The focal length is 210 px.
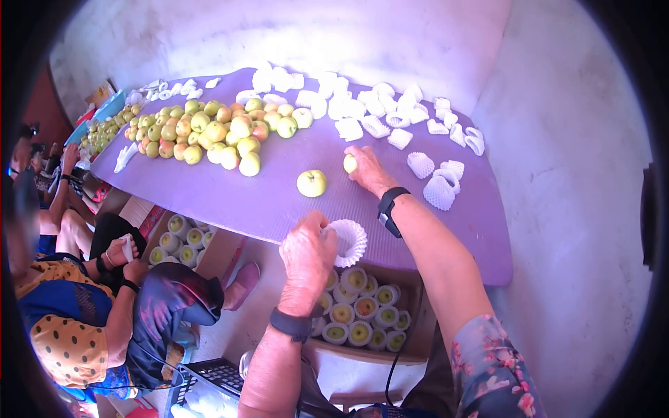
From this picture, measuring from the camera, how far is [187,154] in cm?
50.3

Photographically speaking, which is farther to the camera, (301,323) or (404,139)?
(404,139)

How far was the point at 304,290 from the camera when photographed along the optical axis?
261 mm

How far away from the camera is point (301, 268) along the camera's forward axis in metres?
0.270

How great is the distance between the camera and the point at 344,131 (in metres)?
0.594

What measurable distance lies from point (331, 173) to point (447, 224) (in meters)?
0.318

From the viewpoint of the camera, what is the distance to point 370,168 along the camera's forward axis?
42.2 centimetres

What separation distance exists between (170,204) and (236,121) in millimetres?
293

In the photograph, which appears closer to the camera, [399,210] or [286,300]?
[286,300]

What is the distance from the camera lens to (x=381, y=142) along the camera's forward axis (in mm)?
602

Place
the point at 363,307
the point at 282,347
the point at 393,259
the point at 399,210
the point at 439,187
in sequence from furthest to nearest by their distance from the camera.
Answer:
the point at 363,307 → the point at 439,187 → the point at 393,259 → the point at 399,210 → the point at 282,347

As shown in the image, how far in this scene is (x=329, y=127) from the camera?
620 millimetres

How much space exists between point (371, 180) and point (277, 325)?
30.0cm

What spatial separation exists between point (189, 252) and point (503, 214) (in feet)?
3.507

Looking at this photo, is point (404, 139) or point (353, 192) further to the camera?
point (404, 139)

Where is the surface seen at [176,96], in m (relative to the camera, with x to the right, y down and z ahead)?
(-0.892, -0.689, 0.835)

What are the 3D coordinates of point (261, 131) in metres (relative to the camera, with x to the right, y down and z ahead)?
(-0.200, -0.238, 0.545)

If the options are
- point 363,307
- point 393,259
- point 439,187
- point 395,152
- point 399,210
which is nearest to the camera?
point 399,210

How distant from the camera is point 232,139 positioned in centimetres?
52.1

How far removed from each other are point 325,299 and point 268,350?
0.440m

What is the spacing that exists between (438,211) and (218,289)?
63.3 centimetres

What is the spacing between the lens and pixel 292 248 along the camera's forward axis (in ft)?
0.938

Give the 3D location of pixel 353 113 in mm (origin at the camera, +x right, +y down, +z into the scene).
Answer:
(69, -335, 634)
